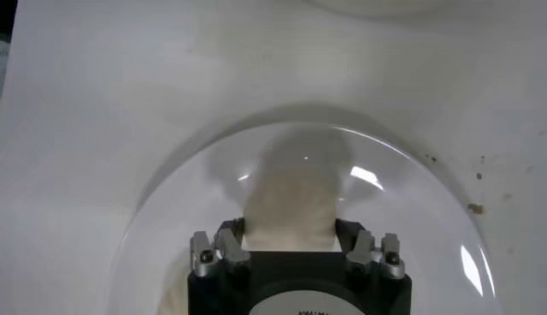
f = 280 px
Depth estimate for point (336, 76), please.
Roughly 0.262 m from the viewpoint.

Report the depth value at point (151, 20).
It's about 0.265 m away.

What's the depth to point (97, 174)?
Maybe 0.255 m.

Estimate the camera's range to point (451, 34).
Roughly 0.265 m from the viewpoint.

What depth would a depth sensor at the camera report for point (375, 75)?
It's 0.262 m away.

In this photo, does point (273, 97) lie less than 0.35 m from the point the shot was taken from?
yes

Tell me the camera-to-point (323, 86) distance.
Roughly 0.262 m.

